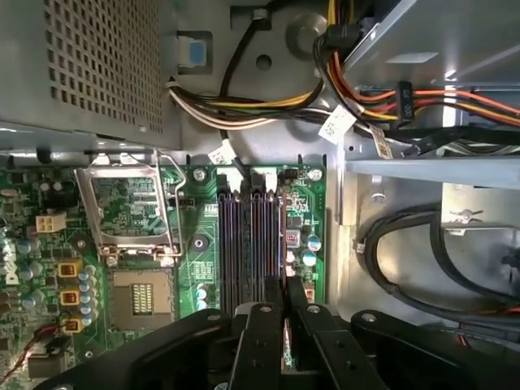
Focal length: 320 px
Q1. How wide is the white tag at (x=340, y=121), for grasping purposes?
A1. A gripper closing on the white tag at (x=340, y=121) needs an opening of about 1.3 cm.

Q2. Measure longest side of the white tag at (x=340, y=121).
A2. The longest visible dimension of the white tag at (x=340, y=121) is 1.9 cm.

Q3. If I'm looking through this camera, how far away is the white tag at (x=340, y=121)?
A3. The white tag at (x=340, y=121) is at a depth of 17.4 cm.

